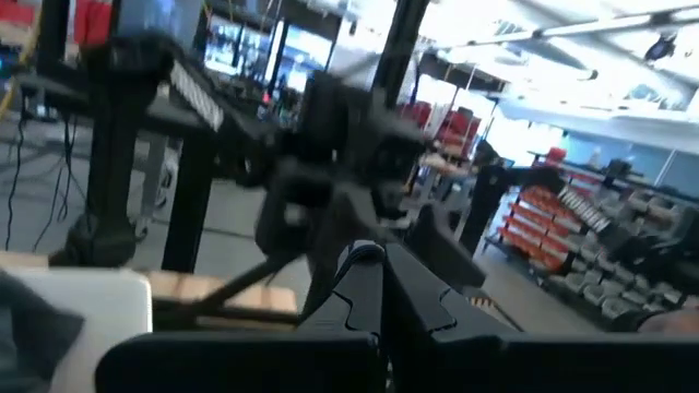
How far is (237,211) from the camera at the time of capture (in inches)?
123.28

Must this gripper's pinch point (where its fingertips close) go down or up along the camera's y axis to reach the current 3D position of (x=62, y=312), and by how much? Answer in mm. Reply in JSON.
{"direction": "down", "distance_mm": 92}

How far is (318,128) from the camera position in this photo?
325 millimetres

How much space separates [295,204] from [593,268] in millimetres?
3547

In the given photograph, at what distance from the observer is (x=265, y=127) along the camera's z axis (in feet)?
1.170

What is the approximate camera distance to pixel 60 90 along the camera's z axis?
78.5 centimetres

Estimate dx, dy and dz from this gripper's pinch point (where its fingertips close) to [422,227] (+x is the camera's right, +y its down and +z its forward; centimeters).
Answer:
(4.8, 0.4, 18.7)

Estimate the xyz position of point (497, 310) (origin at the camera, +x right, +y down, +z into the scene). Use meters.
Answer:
(1.066, 0.812, 2.587)

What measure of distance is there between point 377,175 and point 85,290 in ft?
1.061

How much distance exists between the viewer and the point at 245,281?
580 mm

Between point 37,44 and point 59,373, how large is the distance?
802 mm

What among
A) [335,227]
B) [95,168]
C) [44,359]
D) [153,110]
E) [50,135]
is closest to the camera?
[335,227]

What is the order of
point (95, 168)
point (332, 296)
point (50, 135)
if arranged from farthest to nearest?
1. point (50, 135)
2. point (95, 168)
3. point (332, 296)

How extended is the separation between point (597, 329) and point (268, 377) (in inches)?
137.29

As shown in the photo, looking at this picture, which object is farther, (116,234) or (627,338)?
(116,234)

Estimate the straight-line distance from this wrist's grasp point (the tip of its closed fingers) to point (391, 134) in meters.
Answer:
0.189

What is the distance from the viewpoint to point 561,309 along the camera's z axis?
2.952 meters

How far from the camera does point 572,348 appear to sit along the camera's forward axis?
3.4cm

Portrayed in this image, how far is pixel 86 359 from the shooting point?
0.346 m

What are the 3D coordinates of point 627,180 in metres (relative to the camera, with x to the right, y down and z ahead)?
(2.251, -0.159, 2.864)

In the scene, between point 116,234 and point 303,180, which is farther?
point 116,234

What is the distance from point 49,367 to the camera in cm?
33.0

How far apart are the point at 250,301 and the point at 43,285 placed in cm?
41.0

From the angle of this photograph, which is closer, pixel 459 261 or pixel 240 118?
pixel 459 261

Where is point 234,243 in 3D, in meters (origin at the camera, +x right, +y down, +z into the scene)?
(-0.841, 0.313, 2.518)

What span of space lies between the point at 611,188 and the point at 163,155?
134.82 inches

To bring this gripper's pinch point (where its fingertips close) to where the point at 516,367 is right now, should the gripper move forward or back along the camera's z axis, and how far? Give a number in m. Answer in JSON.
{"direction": "back", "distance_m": 0.073}
